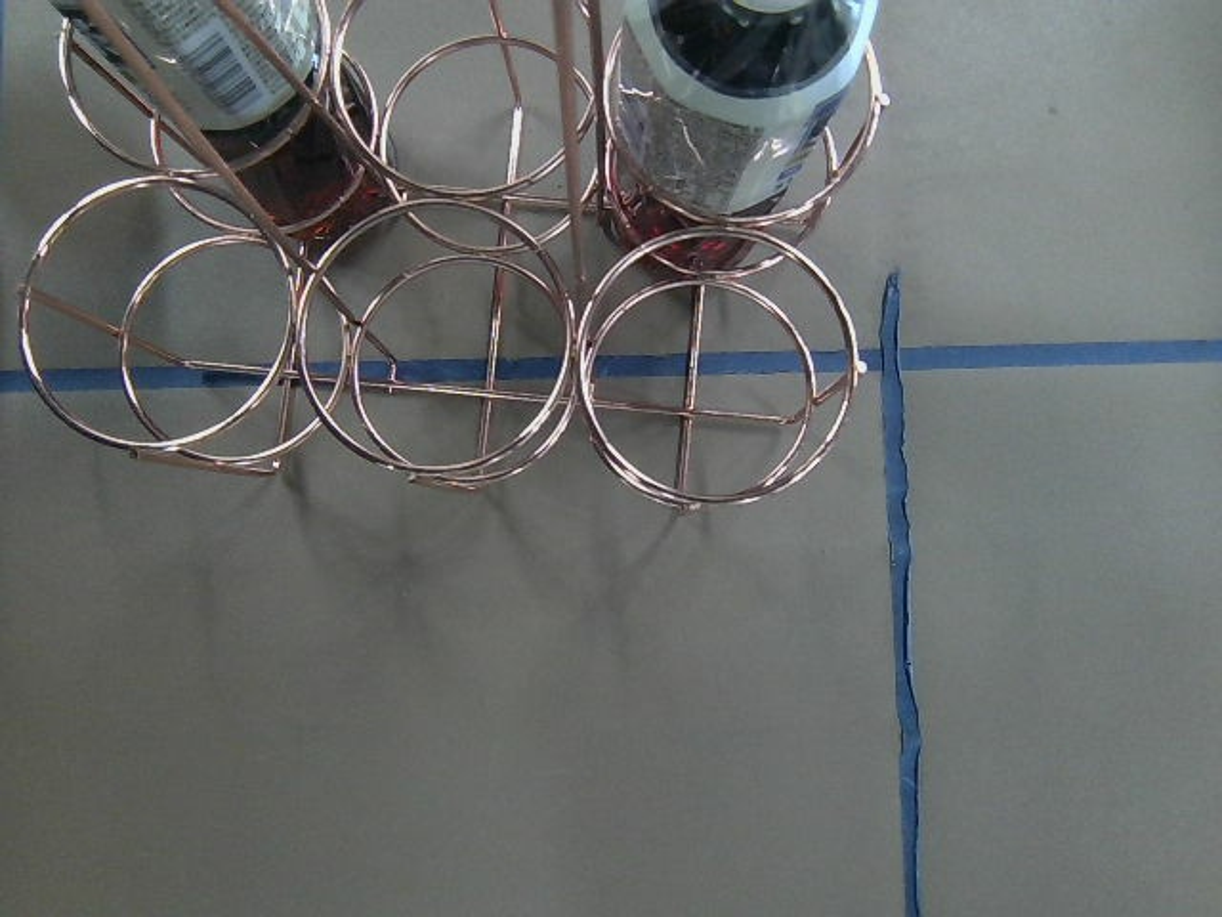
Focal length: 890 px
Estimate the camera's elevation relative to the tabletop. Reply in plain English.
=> The camera is 0.38m above the tabletop.
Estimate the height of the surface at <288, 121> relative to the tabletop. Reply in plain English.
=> Relative to the tabletop, the height of the surface at <288, 121> is 0.10m.
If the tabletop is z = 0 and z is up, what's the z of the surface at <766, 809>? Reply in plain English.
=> Relative to the tabletop, the height of the surface at <766, 809> is 0.00m.
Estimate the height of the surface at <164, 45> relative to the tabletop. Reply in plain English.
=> The surface at <164, 45> is 0.15m above the tabletop.
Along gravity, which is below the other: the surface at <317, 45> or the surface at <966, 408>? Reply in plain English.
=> The one that's lower is the surface at <966, 408>.
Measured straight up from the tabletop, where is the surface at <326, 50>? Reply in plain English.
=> The surface at <326, 50> is 0.11m above the tabletop.
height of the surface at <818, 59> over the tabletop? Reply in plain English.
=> Relative to the tabletop, the height of the surface at <818, 59> is 0.18m.
